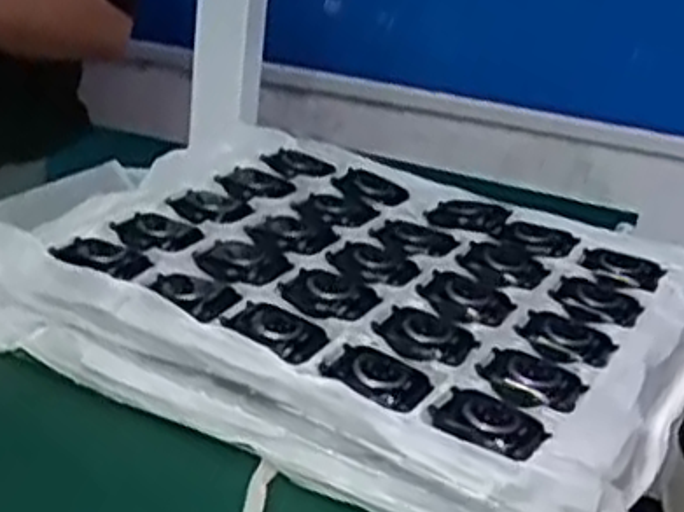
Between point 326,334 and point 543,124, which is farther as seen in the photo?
point 543,124

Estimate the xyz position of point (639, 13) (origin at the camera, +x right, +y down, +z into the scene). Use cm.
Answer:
(23.0, -18.8, 84.5)

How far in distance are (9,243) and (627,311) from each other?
0.31 m

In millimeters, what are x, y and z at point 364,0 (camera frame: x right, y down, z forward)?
(24, -276, 1172)

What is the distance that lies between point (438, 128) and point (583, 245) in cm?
50.4

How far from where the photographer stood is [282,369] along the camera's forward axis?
0.47 metres

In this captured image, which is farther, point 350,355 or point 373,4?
point 373,4

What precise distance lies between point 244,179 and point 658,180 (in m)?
0.53

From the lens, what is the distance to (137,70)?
1.10m

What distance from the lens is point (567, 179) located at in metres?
1.09

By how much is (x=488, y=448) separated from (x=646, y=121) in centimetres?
67.1

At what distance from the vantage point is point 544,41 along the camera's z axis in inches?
39.29

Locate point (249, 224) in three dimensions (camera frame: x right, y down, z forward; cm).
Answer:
(-5.2, -1.7, 59.9)

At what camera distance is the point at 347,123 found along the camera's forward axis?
1143 mm

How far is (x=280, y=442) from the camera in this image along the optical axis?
47.2cm

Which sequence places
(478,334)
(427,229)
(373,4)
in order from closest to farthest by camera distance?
1. (478,334)
2. (427,229)
3. (373,4)

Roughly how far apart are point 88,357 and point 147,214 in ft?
0.36

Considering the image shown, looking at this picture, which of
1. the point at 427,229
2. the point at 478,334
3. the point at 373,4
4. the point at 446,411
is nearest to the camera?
the point at 446,411

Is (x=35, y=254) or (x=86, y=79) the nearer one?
(x=35, y=254)

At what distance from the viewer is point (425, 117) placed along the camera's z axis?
3.554 ft

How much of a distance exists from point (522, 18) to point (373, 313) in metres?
0.53

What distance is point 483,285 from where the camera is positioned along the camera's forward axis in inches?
21.75

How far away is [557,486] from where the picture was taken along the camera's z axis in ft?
1.43
